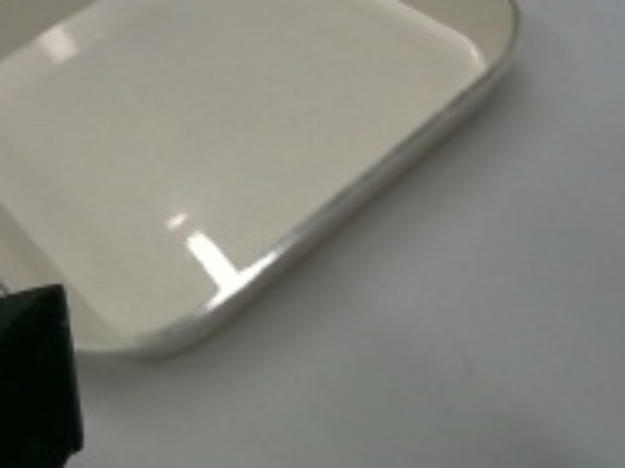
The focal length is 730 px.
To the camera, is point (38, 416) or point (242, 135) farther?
point (242, 135)

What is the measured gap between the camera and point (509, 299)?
0.16m

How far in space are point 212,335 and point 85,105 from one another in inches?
3.75

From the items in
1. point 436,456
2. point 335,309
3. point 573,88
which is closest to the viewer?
point 436,456

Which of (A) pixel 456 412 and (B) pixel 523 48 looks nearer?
(A) pixel 456 412

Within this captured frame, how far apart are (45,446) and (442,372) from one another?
0.09 meters

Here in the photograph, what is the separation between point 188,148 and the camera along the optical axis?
207 mm

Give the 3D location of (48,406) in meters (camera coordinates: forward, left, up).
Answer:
(0.083, 0.030, -0.019)

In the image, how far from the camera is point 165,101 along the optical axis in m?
0.22

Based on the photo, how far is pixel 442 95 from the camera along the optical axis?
0.660 feet

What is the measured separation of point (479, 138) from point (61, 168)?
117mm

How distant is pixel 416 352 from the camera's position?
159 mm

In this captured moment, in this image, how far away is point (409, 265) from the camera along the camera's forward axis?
0.17 meters

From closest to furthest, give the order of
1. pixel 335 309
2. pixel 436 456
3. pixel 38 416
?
pixel 38 416 → pixel 436 456 → pixel 335 309

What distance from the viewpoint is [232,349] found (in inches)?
6.62

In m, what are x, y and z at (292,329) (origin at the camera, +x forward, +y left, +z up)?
(0.169, 0.004, -0.022)

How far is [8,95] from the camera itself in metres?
0.24

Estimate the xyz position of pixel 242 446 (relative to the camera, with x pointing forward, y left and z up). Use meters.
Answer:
(0.154, 0.015, -0.045)

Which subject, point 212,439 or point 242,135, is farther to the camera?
point 242,135

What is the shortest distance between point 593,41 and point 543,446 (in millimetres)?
124

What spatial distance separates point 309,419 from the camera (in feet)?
0.51

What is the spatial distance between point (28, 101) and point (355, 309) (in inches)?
5.17

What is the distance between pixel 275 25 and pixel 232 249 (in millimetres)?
87
